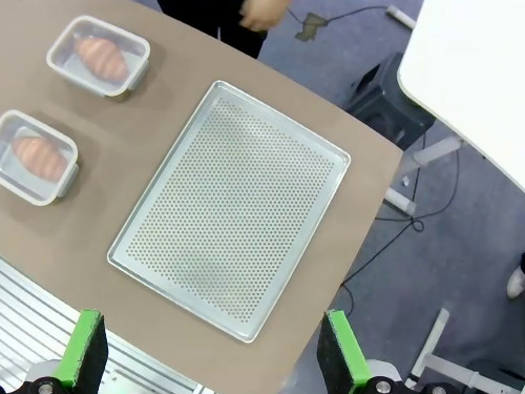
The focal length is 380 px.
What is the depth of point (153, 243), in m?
0.681
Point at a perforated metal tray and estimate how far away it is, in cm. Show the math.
Position in the image: (215, 236)
Edge pixels: (177, 302), (286, 116)
Size in the image = √((286 − 177)² + (302 − 116)²) = 216 px
Actual size ≈ 40.7 cm
Depth = focal length × actual size ÷ size in the image = 380 × 40.7 ÷ 216 = 71.6 cm
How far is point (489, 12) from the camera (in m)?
0.784
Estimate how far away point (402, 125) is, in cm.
128.2
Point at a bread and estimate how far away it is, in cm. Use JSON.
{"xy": [101, 56], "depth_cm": 71.9}
